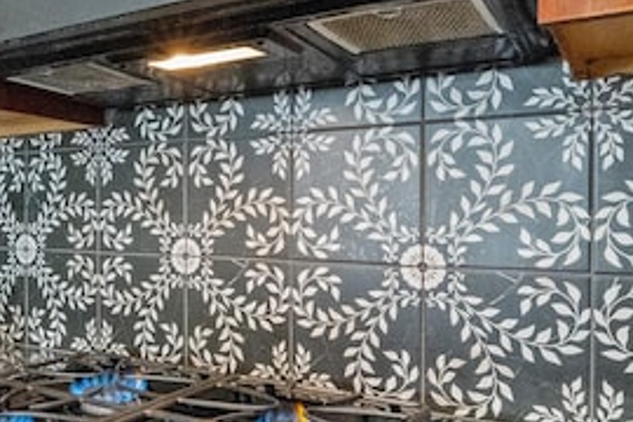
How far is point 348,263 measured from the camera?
1.02 m

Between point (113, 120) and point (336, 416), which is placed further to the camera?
point (113, 120)

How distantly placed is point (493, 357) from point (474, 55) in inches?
14.8

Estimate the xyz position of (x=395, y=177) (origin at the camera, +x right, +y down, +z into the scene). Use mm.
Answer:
(99, -46, 998)

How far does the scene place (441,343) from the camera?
97cm

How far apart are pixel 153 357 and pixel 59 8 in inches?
24.5

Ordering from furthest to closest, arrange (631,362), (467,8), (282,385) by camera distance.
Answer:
1. (282,385)
2. (631,362)
3. (467,8)

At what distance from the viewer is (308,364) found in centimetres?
105

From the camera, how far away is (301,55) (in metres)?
0.89

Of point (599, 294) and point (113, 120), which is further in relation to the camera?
point (113, 120)

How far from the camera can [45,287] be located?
1.28m

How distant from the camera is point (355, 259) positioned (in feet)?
3.35

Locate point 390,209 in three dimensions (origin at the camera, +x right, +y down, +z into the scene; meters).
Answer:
(0.09, 0.00, 1.00)

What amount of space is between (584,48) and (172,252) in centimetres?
67

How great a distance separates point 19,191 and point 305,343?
2.15 ft

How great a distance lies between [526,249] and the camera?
3.04 ft

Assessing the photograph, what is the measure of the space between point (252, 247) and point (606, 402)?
1.64 feet

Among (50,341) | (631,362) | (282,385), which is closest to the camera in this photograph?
(631,362)

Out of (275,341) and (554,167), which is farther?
(275,341)

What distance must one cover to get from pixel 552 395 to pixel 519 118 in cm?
34

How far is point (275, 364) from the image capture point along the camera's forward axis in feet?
3.54

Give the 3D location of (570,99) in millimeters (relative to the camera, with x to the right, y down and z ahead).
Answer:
(292, -131, 907)

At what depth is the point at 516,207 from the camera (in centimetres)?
93
